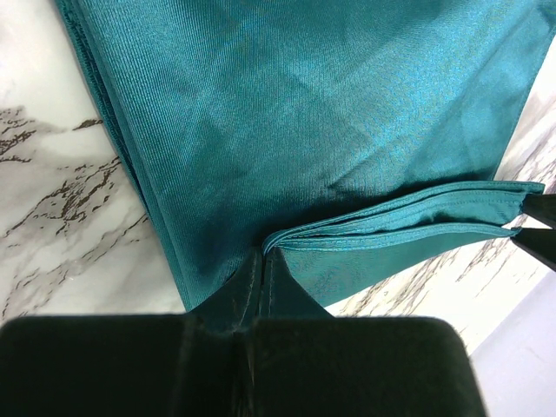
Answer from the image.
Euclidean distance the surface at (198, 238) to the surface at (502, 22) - 185 millimeters.
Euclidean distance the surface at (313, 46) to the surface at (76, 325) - 116 millimeters.
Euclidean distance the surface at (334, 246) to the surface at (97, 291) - 106 millimeters.
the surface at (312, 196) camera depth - 156 millimeters.
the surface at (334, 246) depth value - 172 millimeters.
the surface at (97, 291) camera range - 123 millimeters.
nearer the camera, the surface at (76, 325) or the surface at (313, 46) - The surface at (76, 325).
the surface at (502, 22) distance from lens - 173 millimeters.
